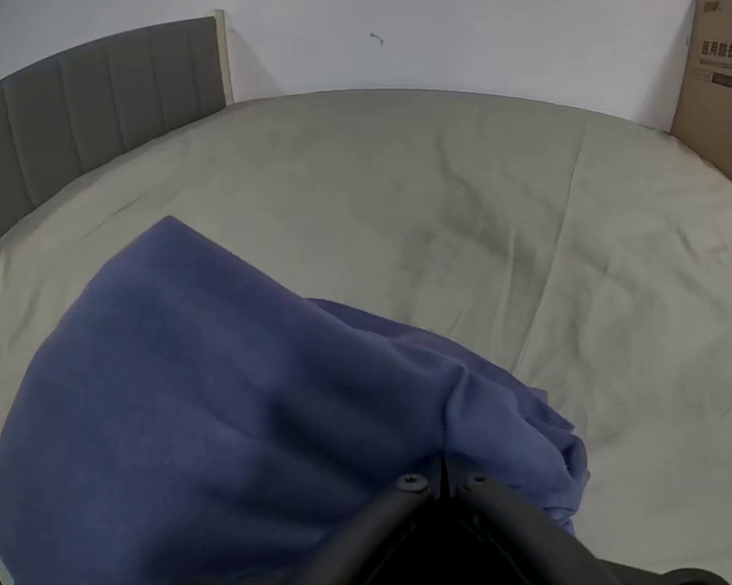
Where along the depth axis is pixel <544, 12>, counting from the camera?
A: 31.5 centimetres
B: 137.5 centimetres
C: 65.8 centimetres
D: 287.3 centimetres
C
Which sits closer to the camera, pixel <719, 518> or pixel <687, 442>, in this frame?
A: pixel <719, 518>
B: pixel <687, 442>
A
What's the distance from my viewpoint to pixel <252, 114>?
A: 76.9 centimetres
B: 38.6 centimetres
A
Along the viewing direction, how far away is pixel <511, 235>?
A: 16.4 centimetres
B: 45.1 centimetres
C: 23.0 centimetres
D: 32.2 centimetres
C
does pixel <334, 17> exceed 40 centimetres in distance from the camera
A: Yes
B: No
A
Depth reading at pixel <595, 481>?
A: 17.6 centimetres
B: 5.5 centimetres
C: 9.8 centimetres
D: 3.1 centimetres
C
